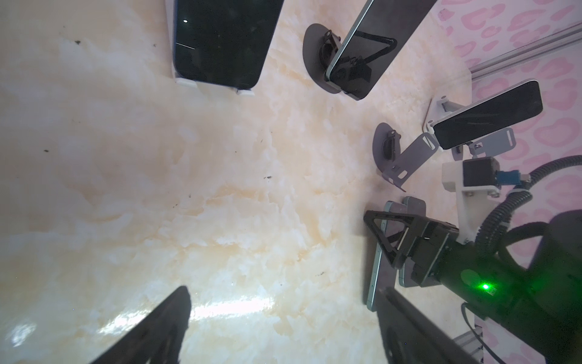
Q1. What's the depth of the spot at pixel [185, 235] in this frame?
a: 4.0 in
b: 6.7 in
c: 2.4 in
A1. b

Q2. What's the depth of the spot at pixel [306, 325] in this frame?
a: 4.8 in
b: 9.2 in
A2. b

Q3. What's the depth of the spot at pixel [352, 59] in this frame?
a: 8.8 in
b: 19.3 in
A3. a

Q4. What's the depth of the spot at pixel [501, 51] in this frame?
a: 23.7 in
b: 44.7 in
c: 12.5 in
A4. a

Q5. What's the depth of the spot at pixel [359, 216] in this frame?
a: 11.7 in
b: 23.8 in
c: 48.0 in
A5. a

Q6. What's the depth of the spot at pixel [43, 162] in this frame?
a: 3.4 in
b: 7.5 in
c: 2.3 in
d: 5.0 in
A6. d

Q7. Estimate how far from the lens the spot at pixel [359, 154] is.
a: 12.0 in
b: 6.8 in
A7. a

